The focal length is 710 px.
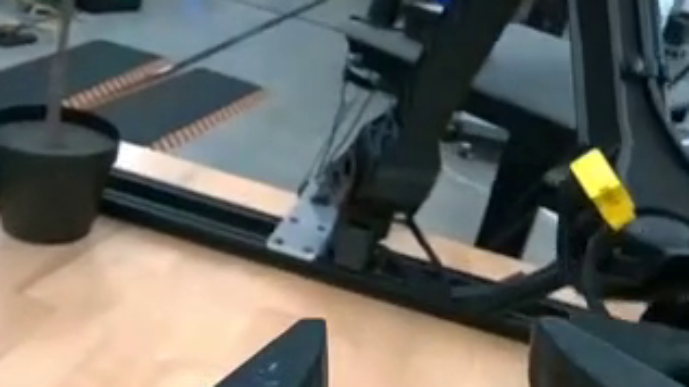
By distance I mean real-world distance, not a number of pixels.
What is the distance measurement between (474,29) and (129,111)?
2.76 m

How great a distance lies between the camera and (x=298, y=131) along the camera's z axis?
3.33 meters

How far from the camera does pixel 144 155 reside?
861 mm

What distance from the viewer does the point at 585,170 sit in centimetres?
36.3

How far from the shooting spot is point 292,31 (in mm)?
5040

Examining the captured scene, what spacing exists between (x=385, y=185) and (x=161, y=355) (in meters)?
0.24

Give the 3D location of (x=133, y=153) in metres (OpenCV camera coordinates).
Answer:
(-0.250, -0.047, 0.850)

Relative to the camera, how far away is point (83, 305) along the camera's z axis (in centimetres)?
57.6

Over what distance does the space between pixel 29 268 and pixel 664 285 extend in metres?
0.51

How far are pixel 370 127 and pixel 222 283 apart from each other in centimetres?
19.7

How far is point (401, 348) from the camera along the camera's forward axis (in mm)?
616

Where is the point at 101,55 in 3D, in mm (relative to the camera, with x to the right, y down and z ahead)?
(-1241, -701, 3676)

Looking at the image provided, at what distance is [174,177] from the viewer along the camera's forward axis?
823 millimetres

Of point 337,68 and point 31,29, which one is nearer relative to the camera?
point 31,29

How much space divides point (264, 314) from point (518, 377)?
23.3cm

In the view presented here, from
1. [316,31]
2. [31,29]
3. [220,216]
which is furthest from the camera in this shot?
[316,31]

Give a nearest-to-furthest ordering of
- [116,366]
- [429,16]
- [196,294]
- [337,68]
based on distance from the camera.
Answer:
[116,366] < [196,294] < [429,16] < [337,68]

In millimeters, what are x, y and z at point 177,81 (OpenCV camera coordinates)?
(-835, -555, 3587)

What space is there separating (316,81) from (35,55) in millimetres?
1478

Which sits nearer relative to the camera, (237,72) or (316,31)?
(237,72)

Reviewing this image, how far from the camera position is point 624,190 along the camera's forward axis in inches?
13.70

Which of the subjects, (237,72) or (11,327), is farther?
(237,72)

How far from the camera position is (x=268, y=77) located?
13.007 ft
